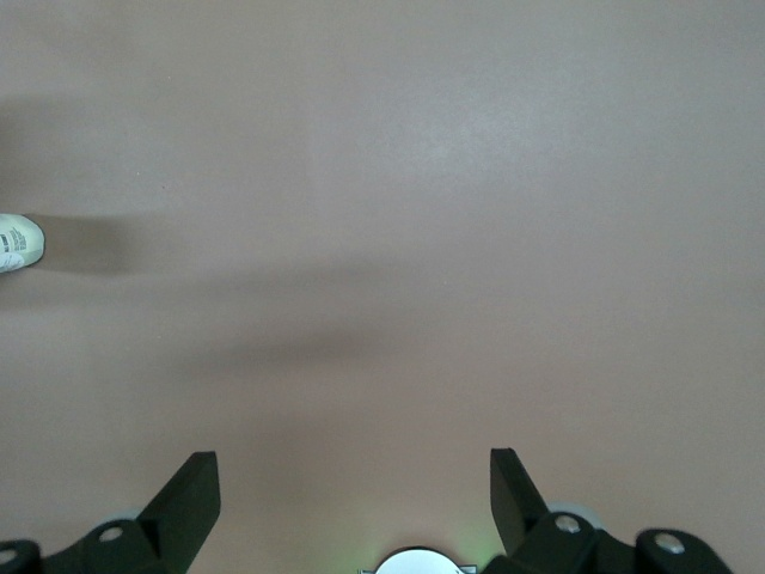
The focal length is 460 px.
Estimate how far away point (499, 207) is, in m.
0.60
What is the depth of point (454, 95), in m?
0.57
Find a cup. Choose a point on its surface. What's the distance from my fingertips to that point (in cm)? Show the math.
Where the fingertips would meet: at (354, 457), depth: about 16.4 cm
Cup: at (18, 243), depth: about 58.6 cm
Ahead = object depth - fingertip depth = 58.6 - 16.4 = 42.2 cm
Right of the fingertips: about -45.9 cm
Down from the fingertips: about -11.8 cm
Distance = sqrt(ahead^2 + right^2 + down^2) = sqrt(42.2^2 + (-45.9)^2 + (-11.8)^2) = 63.5 cm
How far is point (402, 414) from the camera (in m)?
0.68
